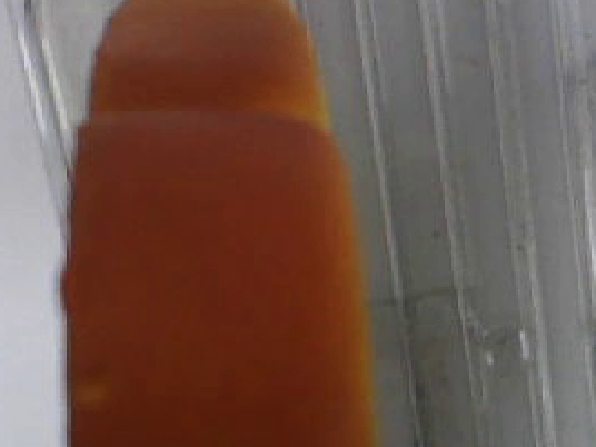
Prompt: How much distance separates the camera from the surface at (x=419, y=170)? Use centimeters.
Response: 20.0 cm from the camera.

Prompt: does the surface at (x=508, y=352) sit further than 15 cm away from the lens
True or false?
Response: True

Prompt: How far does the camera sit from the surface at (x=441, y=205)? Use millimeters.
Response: Close to 202 mm.

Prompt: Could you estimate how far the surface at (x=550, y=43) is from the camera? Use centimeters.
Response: It's roughly 19.5 cm from the lens.

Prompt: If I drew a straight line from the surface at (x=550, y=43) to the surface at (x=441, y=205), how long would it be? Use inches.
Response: Roughly 1.3 in.

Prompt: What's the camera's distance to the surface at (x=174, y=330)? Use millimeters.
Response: 63 mm, roughly.

